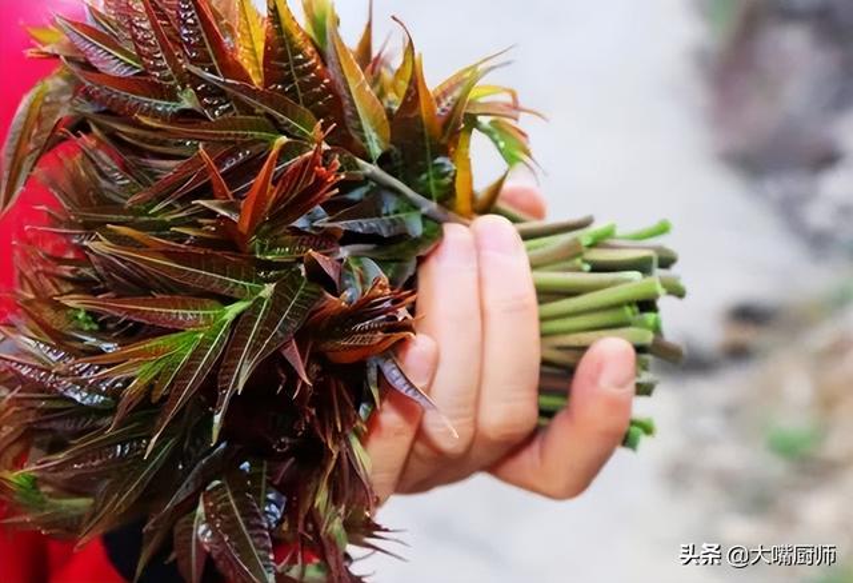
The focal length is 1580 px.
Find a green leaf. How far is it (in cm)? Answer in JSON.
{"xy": [191, 268], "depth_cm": 41.3}
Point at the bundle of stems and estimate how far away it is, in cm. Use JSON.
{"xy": [597, 300], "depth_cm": 49.7}
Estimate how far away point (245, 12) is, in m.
0.44
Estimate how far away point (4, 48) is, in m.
0.55
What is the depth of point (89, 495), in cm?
45.6
